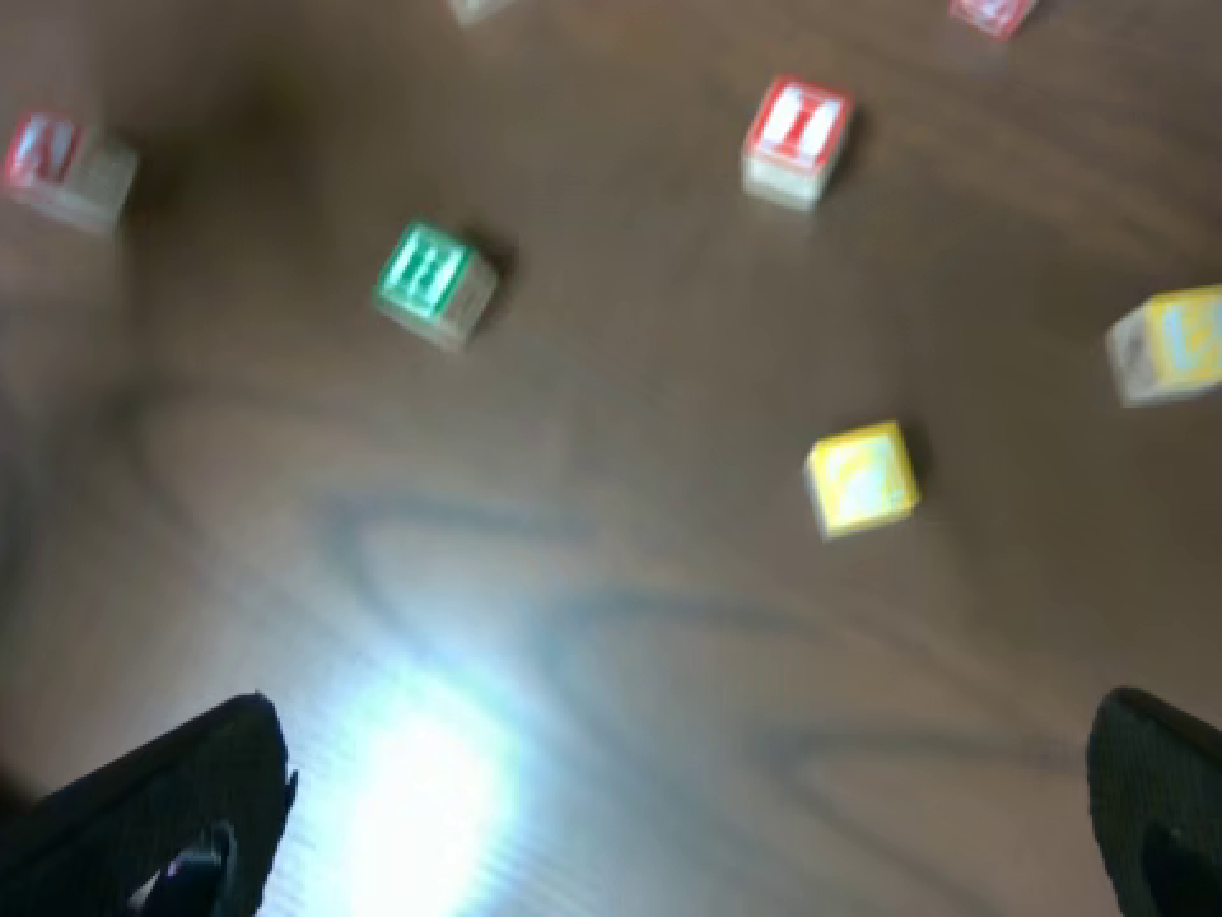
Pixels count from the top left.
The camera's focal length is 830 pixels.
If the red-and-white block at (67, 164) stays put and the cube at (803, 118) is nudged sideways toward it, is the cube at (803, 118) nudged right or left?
Left

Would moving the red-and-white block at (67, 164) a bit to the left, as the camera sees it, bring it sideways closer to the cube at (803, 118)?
No

